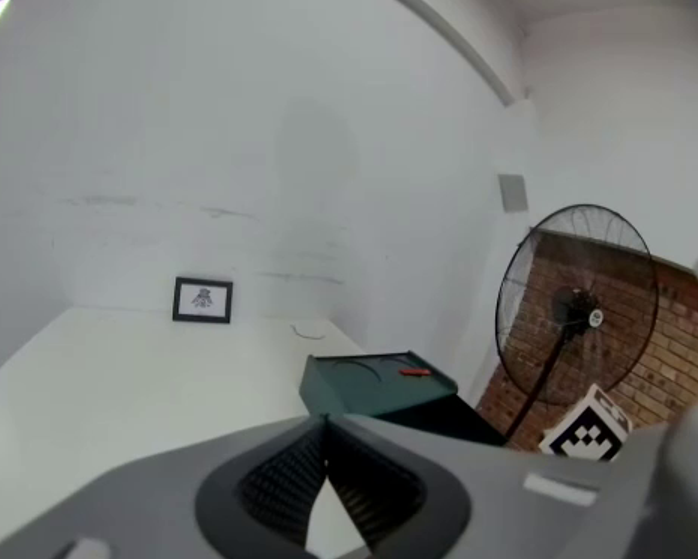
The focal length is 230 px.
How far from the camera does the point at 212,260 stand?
523 millimetres

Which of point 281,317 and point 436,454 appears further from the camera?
point 281,317

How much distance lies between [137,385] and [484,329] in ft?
5.664

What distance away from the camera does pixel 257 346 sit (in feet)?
1.541

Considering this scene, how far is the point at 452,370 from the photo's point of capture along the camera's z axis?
1322 millimetres

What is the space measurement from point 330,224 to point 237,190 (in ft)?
0.932

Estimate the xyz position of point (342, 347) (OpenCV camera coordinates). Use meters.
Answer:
(-0.014, 0.182, 0.587)

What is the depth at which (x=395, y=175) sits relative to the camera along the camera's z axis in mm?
774

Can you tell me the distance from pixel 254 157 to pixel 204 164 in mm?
126

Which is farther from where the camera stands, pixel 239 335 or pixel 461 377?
pixel 461 377

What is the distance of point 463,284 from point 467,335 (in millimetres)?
375

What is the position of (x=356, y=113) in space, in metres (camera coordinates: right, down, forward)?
(0.036, -0.521, 0.646)

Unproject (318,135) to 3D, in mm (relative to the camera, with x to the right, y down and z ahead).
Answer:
(-76, -415, 603)

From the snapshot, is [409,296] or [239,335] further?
[409,296]

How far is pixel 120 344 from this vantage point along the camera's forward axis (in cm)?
29.5

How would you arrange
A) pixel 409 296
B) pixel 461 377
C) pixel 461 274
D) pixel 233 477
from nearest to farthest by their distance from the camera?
pixel 233 477 → pixel 409 296 → pixel 461 274 → pixel 461 377

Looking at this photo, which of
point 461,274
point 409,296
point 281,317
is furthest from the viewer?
point 461,274

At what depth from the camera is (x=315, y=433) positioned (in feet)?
0.279

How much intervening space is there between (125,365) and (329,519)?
0.392 metres

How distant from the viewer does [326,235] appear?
2.248ft

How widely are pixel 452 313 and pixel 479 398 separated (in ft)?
2.640

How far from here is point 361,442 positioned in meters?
0.074

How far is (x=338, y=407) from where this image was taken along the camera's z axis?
25.3 centimetres
